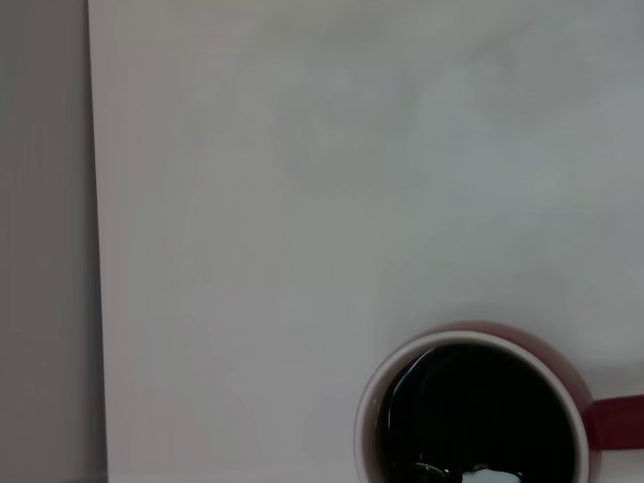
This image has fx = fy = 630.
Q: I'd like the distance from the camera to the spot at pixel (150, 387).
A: about 14 inches
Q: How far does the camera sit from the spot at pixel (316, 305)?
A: about 13 inches
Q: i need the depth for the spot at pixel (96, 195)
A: about 16 inches
